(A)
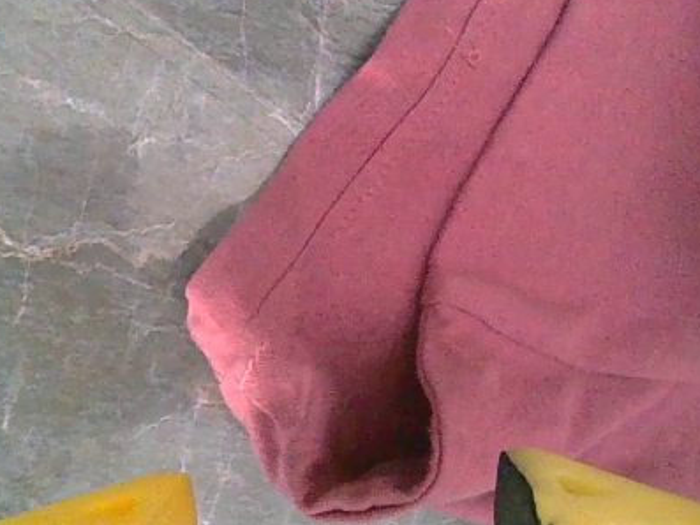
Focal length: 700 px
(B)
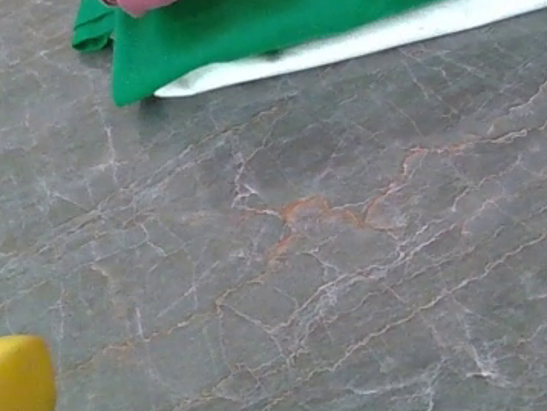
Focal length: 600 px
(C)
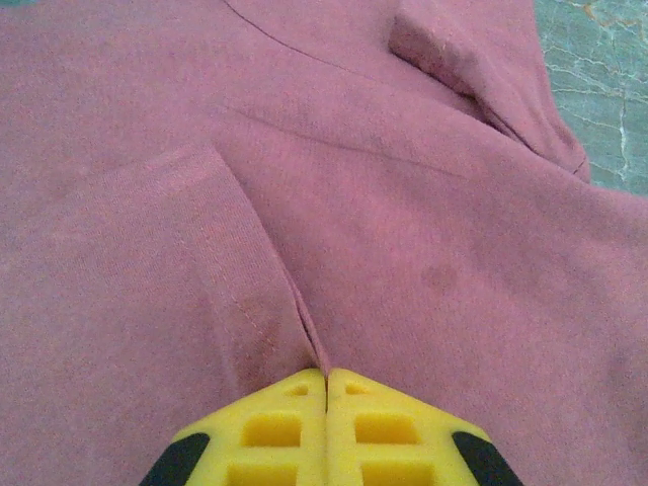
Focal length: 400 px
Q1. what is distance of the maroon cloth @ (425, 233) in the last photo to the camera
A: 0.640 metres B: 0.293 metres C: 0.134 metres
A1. C

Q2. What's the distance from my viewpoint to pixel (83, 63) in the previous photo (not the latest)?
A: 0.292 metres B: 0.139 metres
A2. A

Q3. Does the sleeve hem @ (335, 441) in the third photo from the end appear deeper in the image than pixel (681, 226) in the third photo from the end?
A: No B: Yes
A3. A

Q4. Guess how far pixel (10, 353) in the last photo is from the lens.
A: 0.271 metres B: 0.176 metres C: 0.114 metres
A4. C

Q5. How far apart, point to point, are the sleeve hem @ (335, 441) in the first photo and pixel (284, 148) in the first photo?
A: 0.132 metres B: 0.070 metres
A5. B

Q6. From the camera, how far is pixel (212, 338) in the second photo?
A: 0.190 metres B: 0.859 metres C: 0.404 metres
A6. A

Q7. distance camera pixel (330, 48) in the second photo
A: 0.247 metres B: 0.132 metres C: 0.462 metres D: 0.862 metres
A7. A

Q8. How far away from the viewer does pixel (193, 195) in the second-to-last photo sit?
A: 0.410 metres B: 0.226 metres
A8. B

